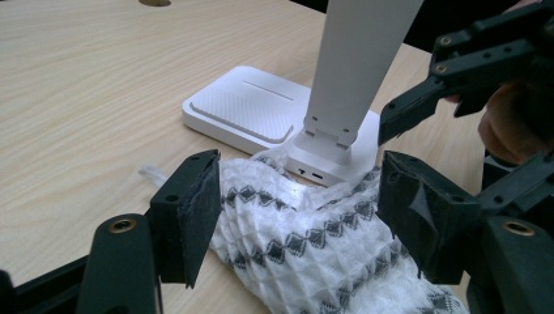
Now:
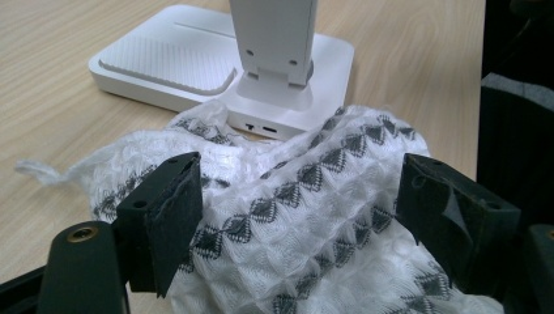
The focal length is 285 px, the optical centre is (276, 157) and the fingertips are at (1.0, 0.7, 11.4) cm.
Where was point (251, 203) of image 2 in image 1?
[307, 230]
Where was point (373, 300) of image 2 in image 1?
[396, 306]
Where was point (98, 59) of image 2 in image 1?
[190, 102]
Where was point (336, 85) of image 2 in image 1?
[369, 149]
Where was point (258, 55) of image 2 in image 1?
[320, 121]
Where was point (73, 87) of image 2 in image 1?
[164, 120]
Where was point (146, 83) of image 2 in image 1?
[224, 126]
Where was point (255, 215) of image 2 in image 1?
[310, 238]
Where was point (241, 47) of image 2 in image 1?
[308, 113]
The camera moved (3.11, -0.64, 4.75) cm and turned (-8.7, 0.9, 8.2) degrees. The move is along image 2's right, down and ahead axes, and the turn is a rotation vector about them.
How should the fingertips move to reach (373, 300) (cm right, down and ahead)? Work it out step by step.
Match in image 1: (396, 306)
Lens distortion: small
Without the rotation = (396, 306) rotated by (8.7, -0.9, -8.2) degrees = (400, 237)
Disparity in y = 237 − 300 = -63 px
Pixels from centre = 237 − 157 = 80 px
Depth = (focal length × move down − pixels from centre × move ahead) / disparity = (285 × (-0.64) − 80 × 4.75) / (-63) = (-182.4 − 380) / (-63) = -562.4 / (-63) = 8.9 cm
Right of the camera = (x − centre x) × depth / focal length = (373 − 276) × 8.9 / 285 = 3.0 cm
Down from the camera = (y − centre y) × depth / focal length = (300 − 157) × 8.9 / 285 = 4.5 cm
From the fingertips = (right, down, depth) − fingertips = (3.0, 4.5, 8.9) − (1.0, 0.7, 11.4) = (2.0, 3.8, -2.5) cm
Would closing now pinch that exact spot? no
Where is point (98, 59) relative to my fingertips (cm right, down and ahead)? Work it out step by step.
Match in image 1: (190, 102)
Lens distortion: small
Without the rotation = (190, 102) rotated by (8.7, -0.9, -8.2) degrees = (171, 69)
Disparity in x = 171 − 98 = 73 px
Pixels from centre = 171 − 276 = -105 px
Depth = (focal length × move right − pixels from centre × move ahead) / disparity = (285 × 3.11 − (-105) × 4.75) / 73 = (886.35 − (-498.75)) / 73 = 1385.1 / 73 = 19.0 cm
Right of the camera ≈ -12.1 cm
Down from the camera ≈ -6.5 cm
From the fingertips = (right, down, depth) − fingertips = (-12.1, -6.5, 19.0) − (1.0, 0.7, 11.4) = (-13.1, -7.2, 7.6) cm
Would closing now pinch that exact spot? no
